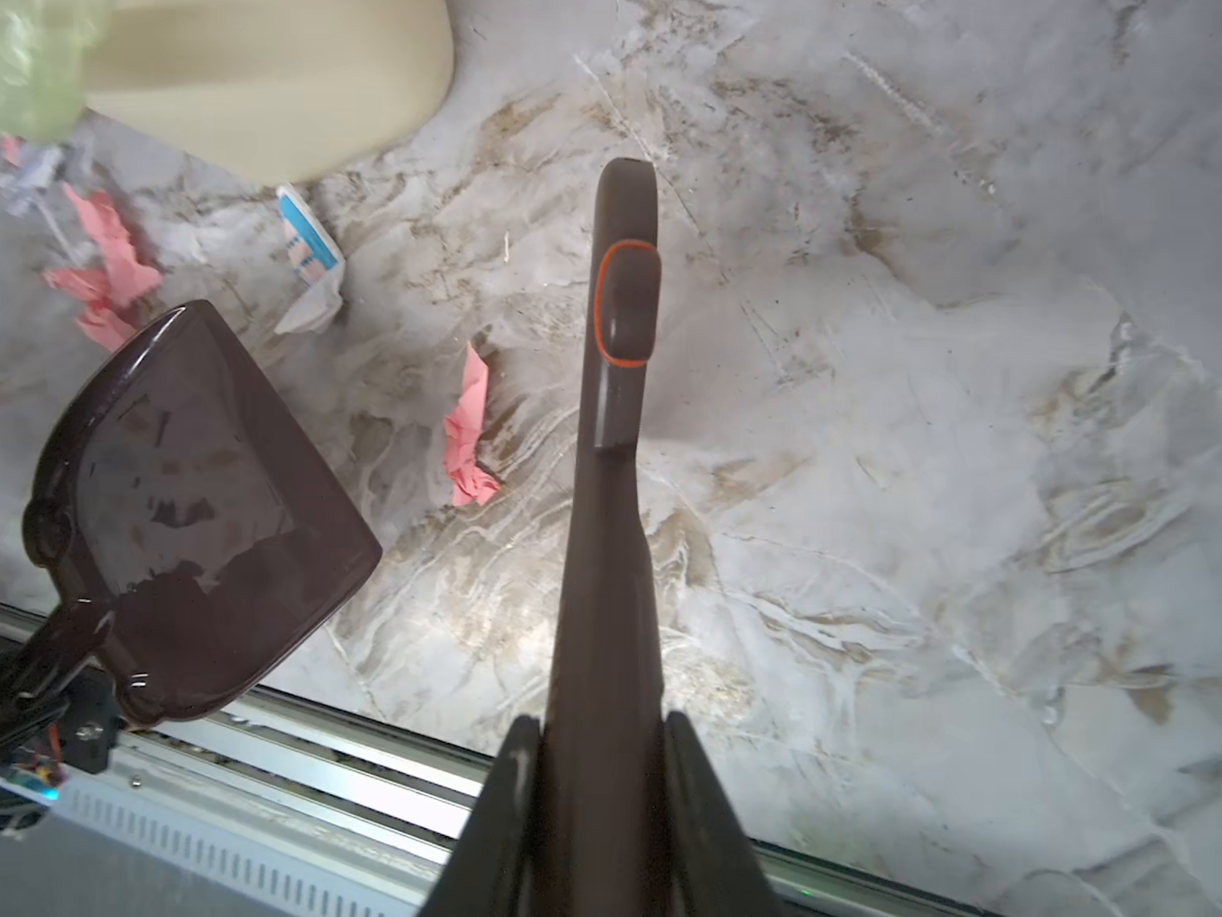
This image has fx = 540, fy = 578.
I'm wondering whether the glossy dark-brown plastic dustpan is less wide than 30 cm. Write 1 for yes and 0 for no. -> 1
